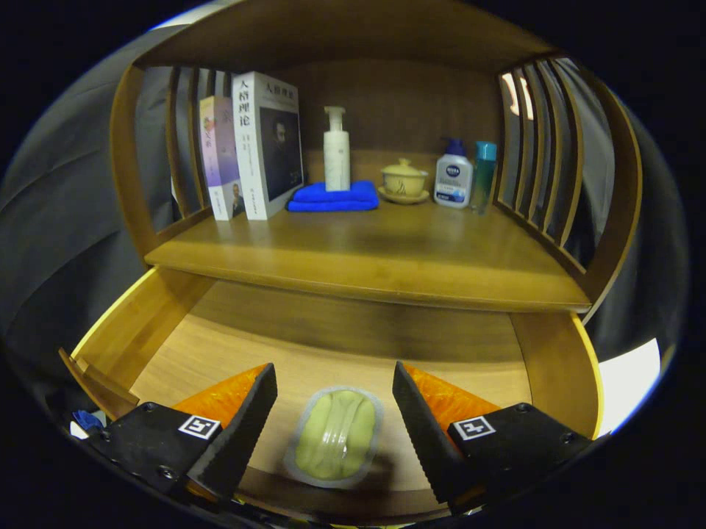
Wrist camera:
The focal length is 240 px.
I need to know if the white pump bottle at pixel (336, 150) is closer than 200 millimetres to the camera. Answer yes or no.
No.
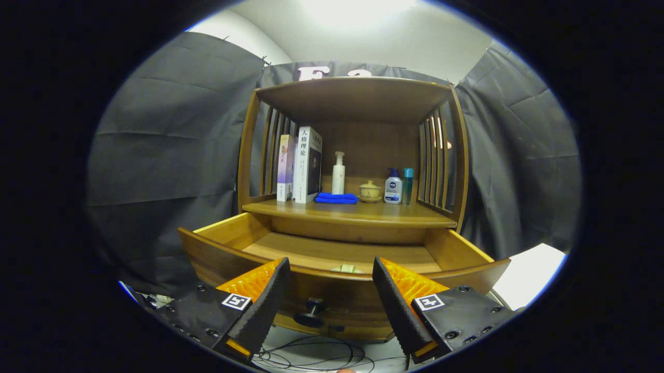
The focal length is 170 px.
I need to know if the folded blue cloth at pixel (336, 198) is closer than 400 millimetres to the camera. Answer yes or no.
No.
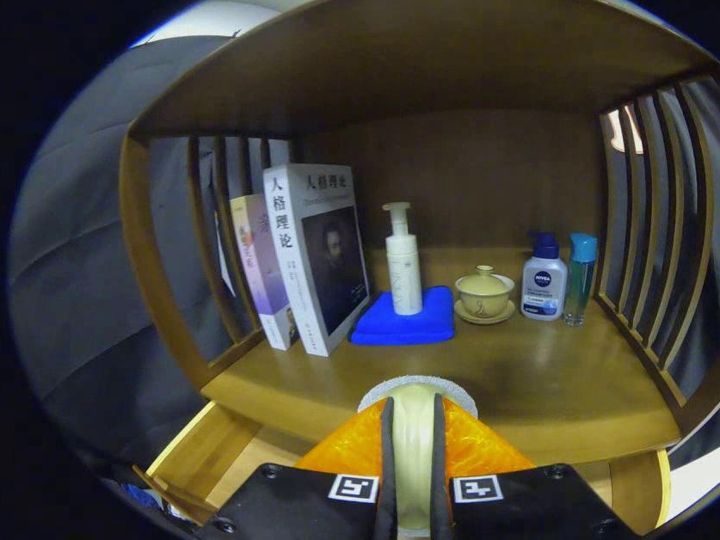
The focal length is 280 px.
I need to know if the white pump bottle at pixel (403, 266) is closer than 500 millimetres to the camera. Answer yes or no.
Yes.
